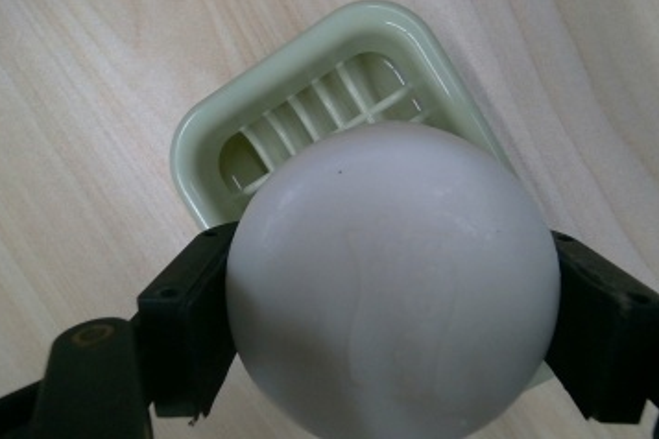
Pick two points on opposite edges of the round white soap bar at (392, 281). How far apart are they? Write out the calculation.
Real size ≈ 6.2 cm
Endpoints: (227, 281), (558, 281)
Apparent size = 558 - 227 = 331 px
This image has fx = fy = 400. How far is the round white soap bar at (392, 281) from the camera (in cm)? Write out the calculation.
Depth = focal length · real size / apparent size = 400 · 6.2 / 331 = 7.5 cm
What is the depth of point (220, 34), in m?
0.14
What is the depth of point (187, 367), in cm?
6.8
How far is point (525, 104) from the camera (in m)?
0.14
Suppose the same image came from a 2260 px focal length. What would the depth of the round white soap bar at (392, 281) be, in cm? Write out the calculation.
Depth = focal length · real size / apparent size = 2260 · 6.2 / 331 = 42.3 cm
